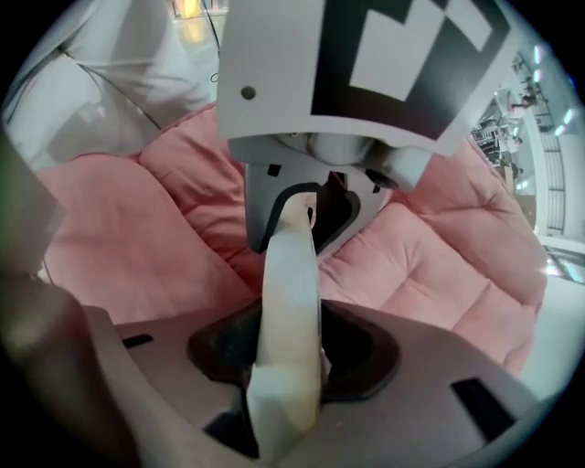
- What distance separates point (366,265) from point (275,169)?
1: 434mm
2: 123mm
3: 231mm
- 3
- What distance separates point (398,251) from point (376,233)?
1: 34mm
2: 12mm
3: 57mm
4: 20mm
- 3
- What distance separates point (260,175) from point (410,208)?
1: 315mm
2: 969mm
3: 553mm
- 1
